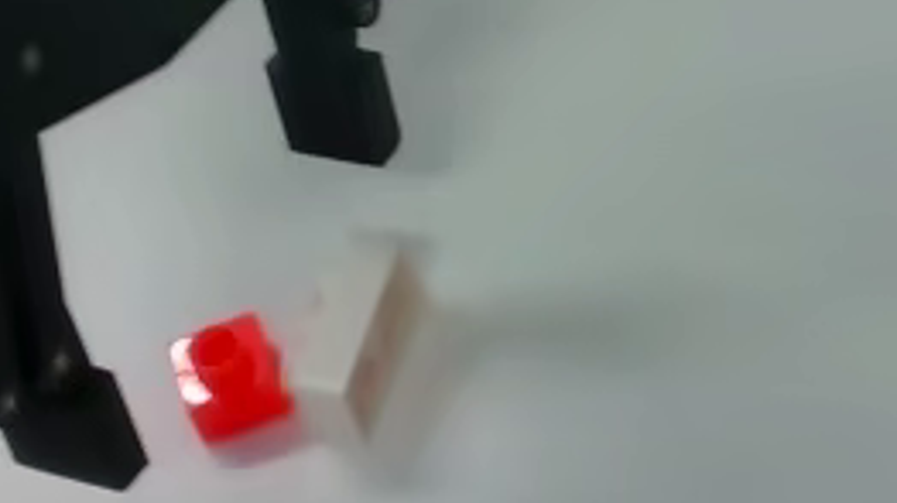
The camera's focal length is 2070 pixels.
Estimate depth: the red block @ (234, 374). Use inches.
Approx. 13.0 in.
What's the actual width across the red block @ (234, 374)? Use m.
Approx. 0.017 m.
